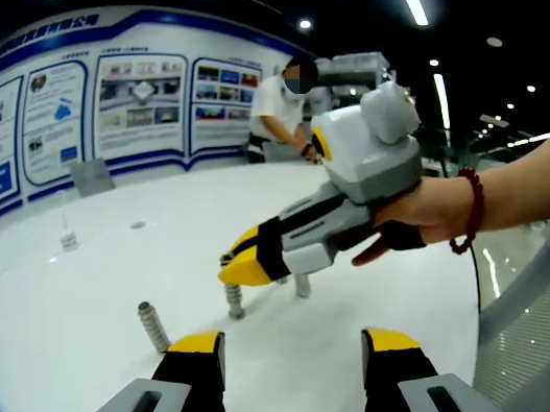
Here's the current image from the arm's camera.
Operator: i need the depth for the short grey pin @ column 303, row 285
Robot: 24.6 cm
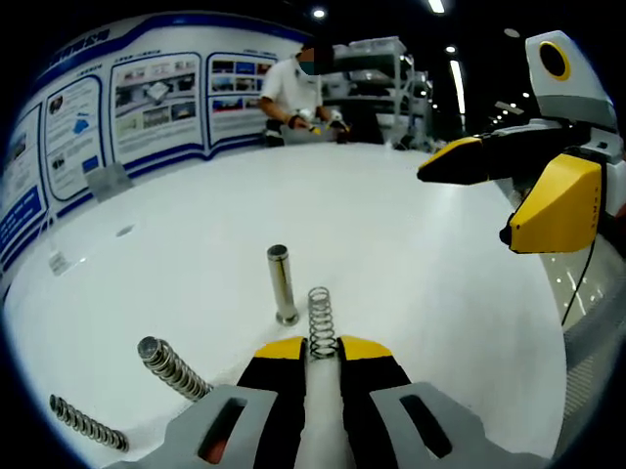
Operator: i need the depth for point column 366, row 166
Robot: 60.7 cm
